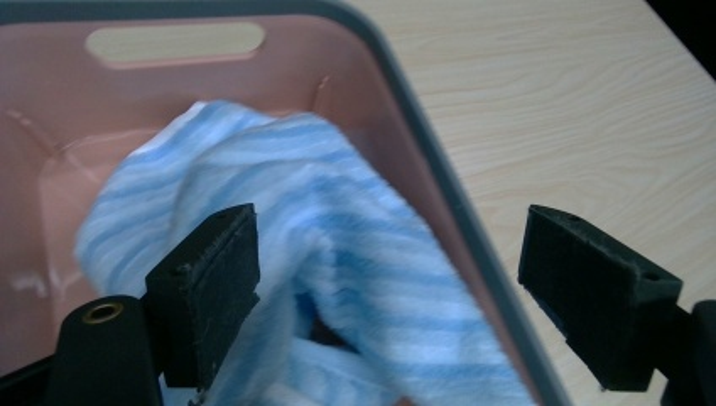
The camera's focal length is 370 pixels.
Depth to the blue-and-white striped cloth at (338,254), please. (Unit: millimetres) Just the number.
161
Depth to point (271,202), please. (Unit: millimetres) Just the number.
163
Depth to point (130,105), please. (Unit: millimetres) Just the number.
207
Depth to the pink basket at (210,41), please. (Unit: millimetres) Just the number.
277
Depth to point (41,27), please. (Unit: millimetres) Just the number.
155
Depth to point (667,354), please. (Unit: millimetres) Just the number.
65
